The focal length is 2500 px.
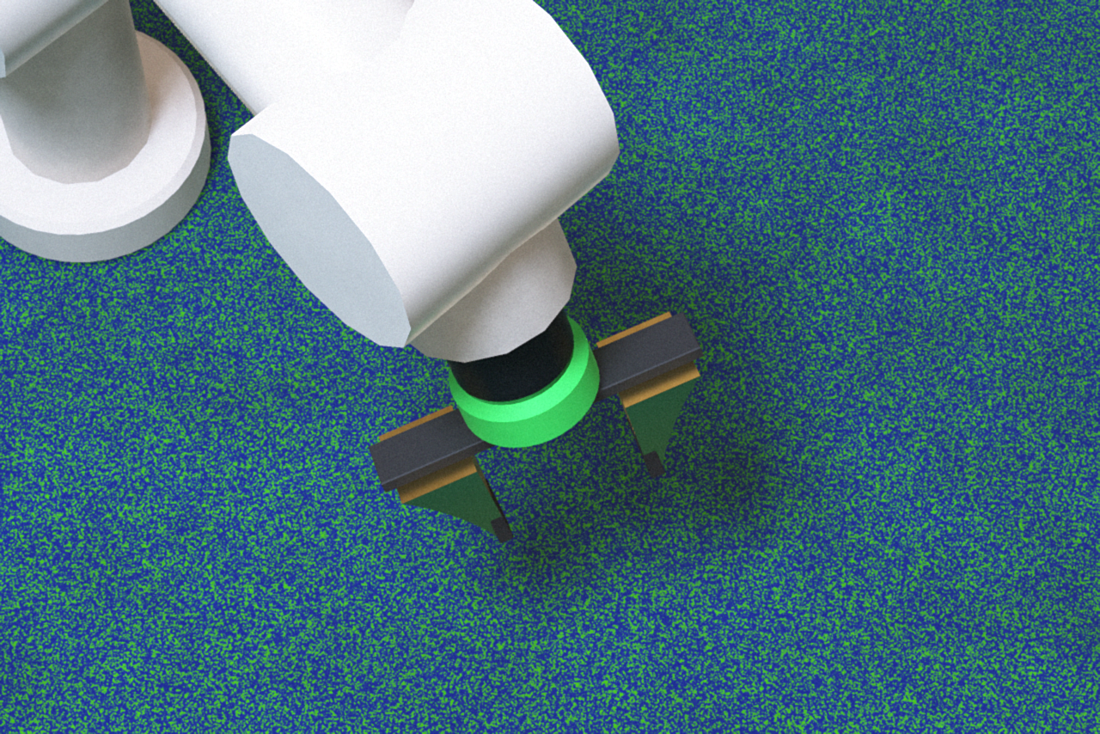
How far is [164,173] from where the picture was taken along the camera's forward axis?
1189mm

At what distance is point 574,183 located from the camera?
854 mm

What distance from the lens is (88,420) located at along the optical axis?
3.834 feet

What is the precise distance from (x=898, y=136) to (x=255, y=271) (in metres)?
0.326

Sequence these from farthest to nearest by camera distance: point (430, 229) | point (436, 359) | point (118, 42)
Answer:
point (436, 359) → point (118, 42) → point (430, 229)

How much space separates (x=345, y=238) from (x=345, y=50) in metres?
0.064

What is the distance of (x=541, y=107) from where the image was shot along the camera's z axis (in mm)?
830

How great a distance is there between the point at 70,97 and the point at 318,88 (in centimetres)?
32.3

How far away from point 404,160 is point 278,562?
37.1 cm

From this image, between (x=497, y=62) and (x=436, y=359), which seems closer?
(x=497, y=62)

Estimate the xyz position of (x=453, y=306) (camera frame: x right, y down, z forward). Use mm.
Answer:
(-34, -21, 869)

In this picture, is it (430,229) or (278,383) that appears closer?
(430,229)

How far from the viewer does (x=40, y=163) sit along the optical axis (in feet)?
3.852

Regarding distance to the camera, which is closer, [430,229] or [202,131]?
[430,229]

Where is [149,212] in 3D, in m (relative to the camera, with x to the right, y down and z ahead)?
(-0.190, -0.073, 1.184)

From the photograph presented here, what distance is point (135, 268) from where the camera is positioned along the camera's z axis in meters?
1.205

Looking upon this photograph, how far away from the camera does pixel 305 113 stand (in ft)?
2.694

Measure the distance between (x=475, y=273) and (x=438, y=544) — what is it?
32.6 centimetres

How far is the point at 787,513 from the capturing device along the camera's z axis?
115.8 cm

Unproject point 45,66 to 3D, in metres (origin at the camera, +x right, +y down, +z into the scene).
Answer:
(-0.221, -0.131, 1.096)

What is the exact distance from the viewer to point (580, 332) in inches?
37.25

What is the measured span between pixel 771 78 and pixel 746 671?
12.46 inches

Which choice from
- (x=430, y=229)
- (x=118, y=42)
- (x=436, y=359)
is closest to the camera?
(x=430, y=229)
